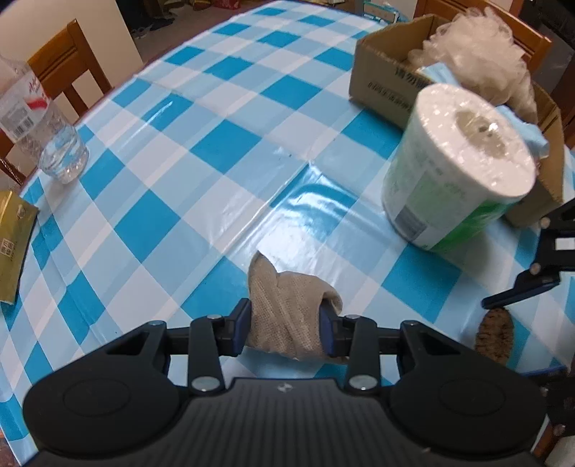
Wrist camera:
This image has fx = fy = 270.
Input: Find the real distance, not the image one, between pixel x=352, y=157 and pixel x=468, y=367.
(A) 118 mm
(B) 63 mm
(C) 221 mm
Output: C
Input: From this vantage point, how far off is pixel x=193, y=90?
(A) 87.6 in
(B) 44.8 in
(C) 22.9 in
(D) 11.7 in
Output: D
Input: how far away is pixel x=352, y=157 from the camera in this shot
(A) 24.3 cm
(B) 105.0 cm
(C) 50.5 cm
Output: A
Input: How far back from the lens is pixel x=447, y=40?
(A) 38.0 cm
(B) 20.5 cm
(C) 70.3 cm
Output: B
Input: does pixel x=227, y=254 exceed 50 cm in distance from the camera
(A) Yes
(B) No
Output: B
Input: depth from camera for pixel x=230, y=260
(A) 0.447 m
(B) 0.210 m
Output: B
